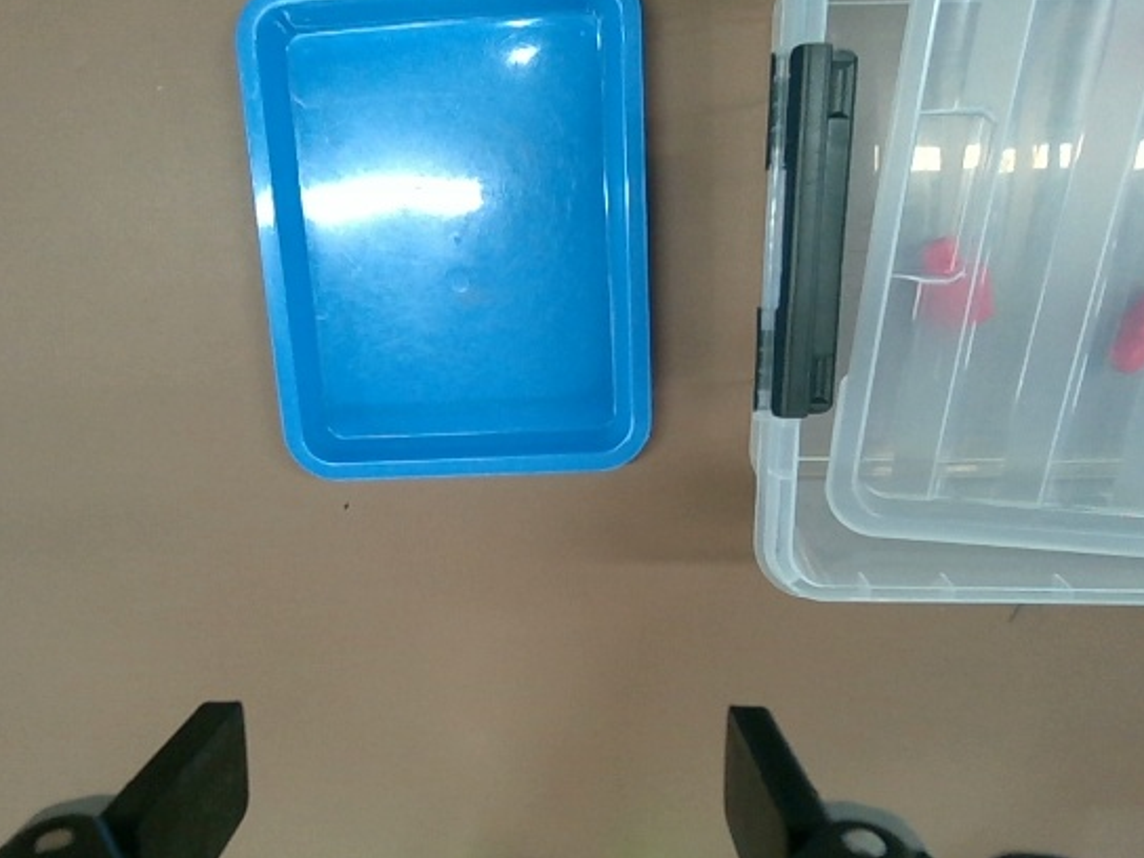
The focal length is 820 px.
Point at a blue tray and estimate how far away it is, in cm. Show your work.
Location: (442, 120)
Edges: (259, 229), (643, 212)
Size in the image = √((643 - 259)² + (229 - 212)²) = 384 px
Physical size ≈ 26.3 cm
Depth = focal length · physical size / size in the image = 820 · 26.3 / 384 = 56.2 cm
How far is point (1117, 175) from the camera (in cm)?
54.0
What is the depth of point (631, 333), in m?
0.559
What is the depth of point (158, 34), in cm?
55.5
